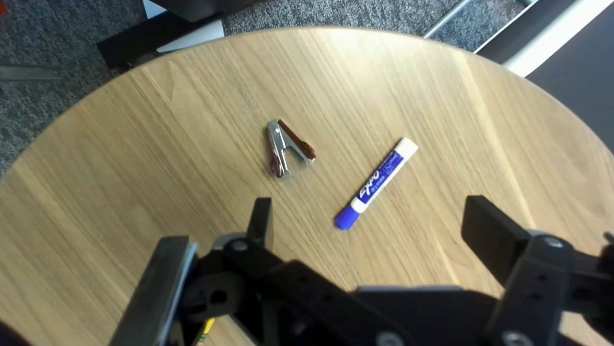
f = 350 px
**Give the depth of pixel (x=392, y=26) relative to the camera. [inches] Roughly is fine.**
45 inches

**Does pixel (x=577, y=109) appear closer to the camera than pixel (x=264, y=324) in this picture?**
no

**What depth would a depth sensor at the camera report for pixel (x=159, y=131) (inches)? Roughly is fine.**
15 inches

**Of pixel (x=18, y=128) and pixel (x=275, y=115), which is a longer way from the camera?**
pixel (x=18, y=128)

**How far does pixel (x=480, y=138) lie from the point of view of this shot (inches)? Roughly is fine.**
16 inches

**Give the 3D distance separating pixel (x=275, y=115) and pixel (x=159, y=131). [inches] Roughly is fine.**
5 inches

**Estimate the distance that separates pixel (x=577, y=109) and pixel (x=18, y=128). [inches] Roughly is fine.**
54 inches

